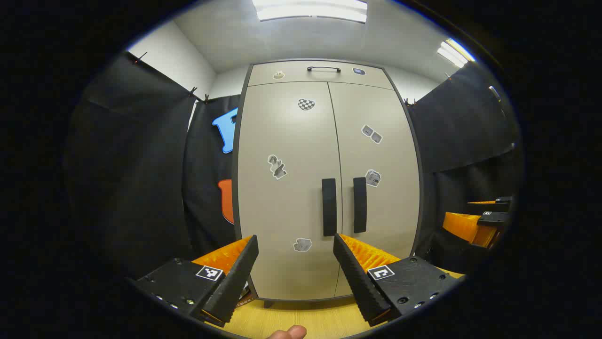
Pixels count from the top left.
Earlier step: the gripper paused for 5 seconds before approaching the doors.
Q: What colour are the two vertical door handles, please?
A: Black
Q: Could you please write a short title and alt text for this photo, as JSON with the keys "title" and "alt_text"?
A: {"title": "Gripper Facing a Closed Cabinet", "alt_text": "Fisheye view of a gripper in front of a closed two-door cabinet with stickers on it, with dark curtains on both sides."}
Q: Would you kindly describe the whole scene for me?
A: A wide, circular fisheye view shows a tall piece of furniture with two closed doors and a drawer at the top, decorated with several stickers. Gripper jaws reach in from the bottom, and dark fabric hangs on either side. Bright lights are visible on the ceiling, and part of a hand shows at the bottom edge.
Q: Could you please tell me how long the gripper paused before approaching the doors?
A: The gripper paused for 5 seconds.
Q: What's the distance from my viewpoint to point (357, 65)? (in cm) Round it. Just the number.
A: 40
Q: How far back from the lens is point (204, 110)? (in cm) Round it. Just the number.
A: 81
